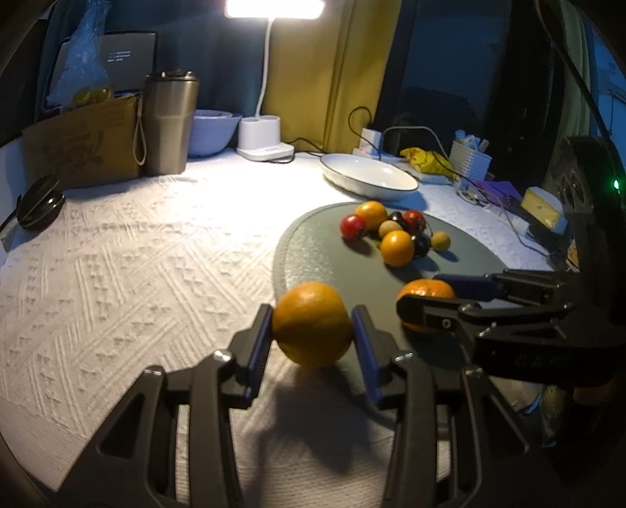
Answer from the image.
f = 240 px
- Where would you grab the white basket at pixel [470, 163], its right or left side, to pull it in toward the middle of the image?
= left
- For a grab at the centre of this view, which way should the robot correct to get the white basket at pixel [470, 163], right or left?
= right
